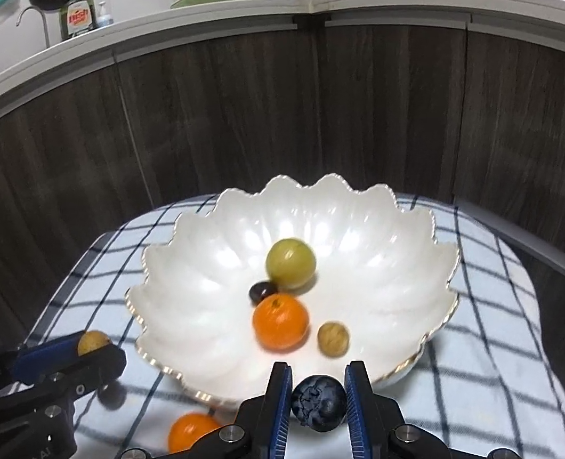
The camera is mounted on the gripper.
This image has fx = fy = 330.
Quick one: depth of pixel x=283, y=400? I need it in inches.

3 inches.

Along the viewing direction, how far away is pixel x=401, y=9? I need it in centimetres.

47 centimetres.

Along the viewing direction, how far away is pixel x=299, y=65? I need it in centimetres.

70 centimetres.

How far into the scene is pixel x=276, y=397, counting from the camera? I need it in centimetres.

9 centimetres.

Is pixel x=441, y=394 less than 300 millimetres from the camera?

Yes.

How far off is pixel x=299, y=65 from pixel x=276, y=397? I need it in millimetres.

747 millimetres.

